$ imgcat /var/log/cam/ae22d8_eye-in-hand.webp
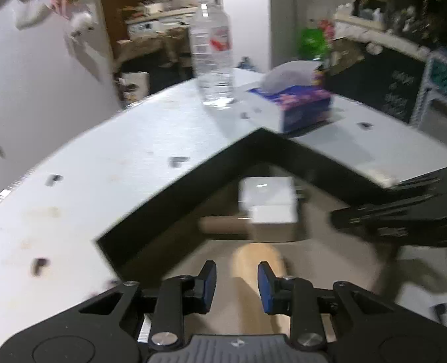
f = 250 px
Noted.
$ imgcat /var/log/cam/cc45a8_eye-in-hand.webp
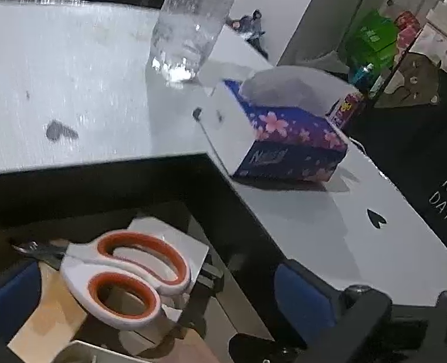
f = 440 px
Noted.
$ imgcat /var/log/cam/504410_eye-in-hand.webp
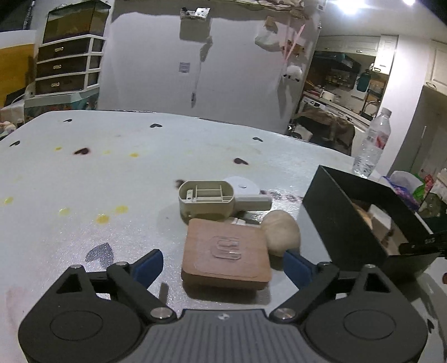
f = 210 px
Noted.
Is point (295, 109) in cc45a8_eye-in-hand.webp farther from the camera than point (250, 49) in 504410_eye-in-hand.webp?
nope
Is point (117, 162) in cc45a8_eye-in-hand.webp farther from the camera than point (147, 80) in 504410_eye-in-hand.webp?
nope
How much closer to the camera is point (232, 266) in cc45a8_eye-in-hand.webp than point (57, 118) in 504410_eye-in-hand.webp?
5.4 in
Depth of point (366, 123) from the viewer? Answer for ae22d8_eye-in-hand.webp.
15.2 in
